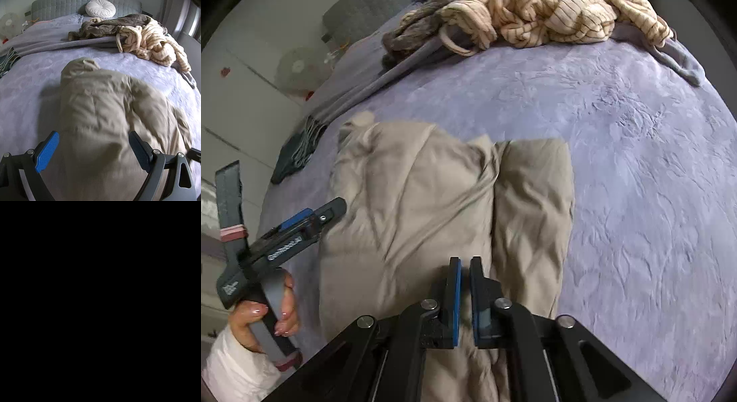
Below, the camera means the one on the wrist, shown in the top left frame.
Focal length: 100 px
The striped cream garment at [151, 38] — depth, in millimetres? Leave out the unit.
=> 357
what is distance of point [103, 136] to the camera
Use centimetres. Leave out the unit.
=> 11.3
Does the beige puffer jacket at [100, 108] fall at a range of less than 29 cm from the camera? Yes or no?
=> yes
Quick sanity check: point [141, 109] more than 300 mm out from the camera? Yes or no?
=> no
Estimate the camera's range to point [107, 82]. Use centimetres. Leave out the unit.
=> 15.1
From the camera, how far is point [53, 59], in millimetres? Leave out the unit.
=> 352
